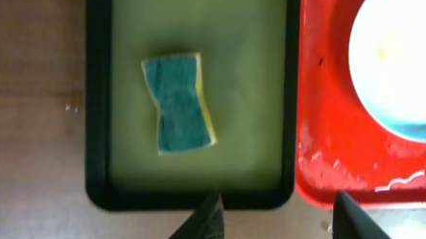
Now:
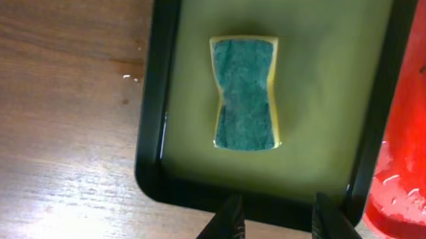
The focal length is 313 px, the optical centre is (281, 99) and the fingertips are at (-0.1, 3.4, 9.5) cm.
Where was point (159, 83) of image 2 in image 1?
[100, 107]
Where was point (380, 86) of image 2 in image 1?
[290, 79]
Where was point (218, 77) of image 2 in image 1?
[153, 92]
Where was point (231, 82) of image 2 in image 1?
[165, 94]
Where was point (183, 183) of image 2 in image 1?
[134, 196]
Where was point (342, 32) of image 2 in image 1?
[251, 40]
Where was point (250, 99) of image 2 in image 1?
[184, 106]
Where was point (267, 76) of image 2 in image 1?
[195, 84]
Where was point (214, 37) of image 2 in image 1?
[144, 60]
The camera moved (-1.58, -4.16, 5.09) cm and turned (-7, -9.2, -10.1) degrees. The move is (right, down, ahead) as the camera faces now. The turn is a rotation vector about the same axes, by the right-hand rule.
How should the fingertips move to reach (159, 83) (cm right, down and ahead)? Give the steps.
Match in image 1: (100, 107)
Lens distortion: small
Corrected for the turn = (100, 107) rotated by (7, 9.2, 10.1) degrees = (165, 44)
Parallax in y = 44 − 83 = -39 px
Pixels from centre = 44 − 99 = -55 px
Depth = (focal length × move down − pixels from centre × move ahead) / parallax = (313 × (-4.16) − (-55) × 5.09) / (-39) = (-1302.08 − (-279.95)) / (-39) = -1022.13 / (-39) = 26.2 cm
Right of the camera = (x − centre x) × depth / focal length = (159 − 281) × 26.2 / 313 = -10.2 cm
Down from the camera = (y − centre y) × depth / focal length = (83 − 99) × 26.2 / 313 = -1.3 cm
From the fingertips = (right, down, depth) − fingertips = (-10.2, -1.3, 26.2) − (-0.1, 3.4, 9.5) = (-10.1, -4.7, 16.7) cm
Is that point where the fingertips would close? no
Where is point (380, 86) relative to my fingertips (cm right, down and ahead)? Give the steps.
Match in image 1: (290, 79)
Lens distortion: small
Corrected for the turn = (290, 79) rotated by (7, 9.2, 10.1) degrees = (348, 46)
Parallax in y = 46 − 86 = -40 px
Pixels from centre = 46 − 99 = -53 px
Depth = (focal length × move down − pixels from centre × move ahead) / parallax = (313 × (-4.16) − (-53) × 5.09) / (-40) = (-1302.08 − (-269.77)) / (-40) = -1032.31 / (-40) = 25.8 cm
Right of the camera = (x − centre x) × depth / focal length = (380 − 281) × 25.8 / 313 = 8.2 cm
Down from the camera = (y − centre y) × depth / focal length = (86 − 99) × 25.8 / 313 = -1.1 cm
From the fingertips = (right, down, depth) − fingertips = (8.2, -1.1, 25.8) − (-0.1, 3.4, 9.5) = (8.3, -4.5, 16.3) cm
Is that point where the fingertips would close? no
